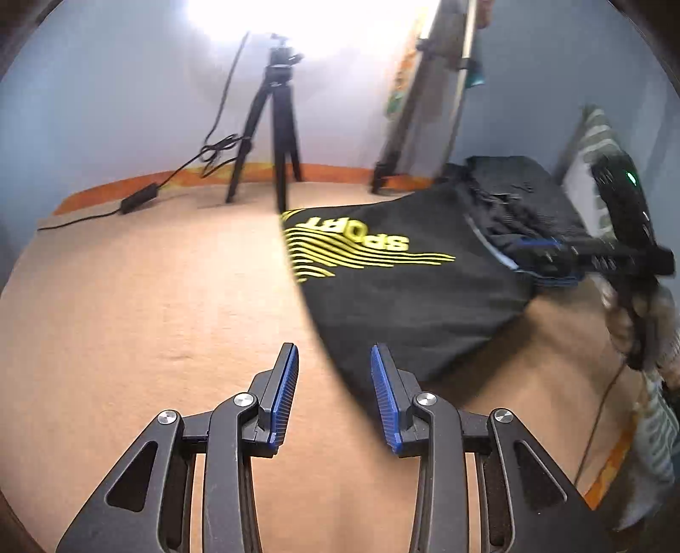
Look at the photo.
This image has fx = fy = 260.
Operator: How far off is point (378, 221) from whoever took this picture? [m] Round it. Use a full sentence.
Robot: From the lens, point (378, 221) is about 0.31 m away.
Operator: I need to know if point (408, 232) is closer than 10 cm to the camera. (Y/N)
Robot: N
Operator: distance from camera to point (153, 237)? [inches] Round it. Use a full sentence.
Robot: Point (153, 237) appears at a camera distance of 10 in.
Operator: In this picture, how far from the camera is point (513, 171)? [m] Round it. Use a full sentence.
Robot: The distance from the camera to point (513, 171) is 0.38 m.
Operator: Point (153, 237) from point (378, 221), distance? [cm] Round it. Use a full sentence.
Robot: The real-world distance between point (153, 237) and point (378, 221) is approximately 28 cm.
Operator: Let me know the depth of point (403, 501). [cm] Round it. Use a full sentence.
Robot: In camera coordinates, point (403, 501) has a depth of 13 cm.
